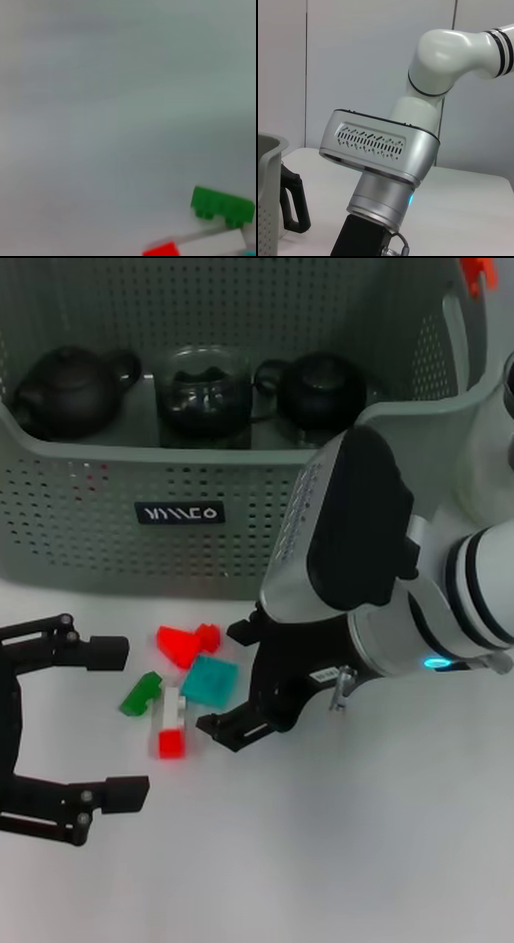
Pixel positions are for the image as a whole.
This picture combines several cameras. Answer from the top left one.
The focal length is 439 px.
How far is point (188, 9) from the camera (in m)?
0.341
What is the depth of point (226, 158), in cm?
25.6
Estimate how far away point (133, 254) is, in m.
0.218
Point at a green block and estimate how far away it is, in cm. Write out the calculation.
Pixel: (222, 206)
Opposite edges: (191, 200), (253, 218)
Span in pixels = sqrt((253 - 191)^2 + (218 - 200)^2) = 65 px
Physical span: about 3.2 cm
Depth = focal length * physical span / span in pixels = 439 * 3.2 / 65 = 21.6 cm
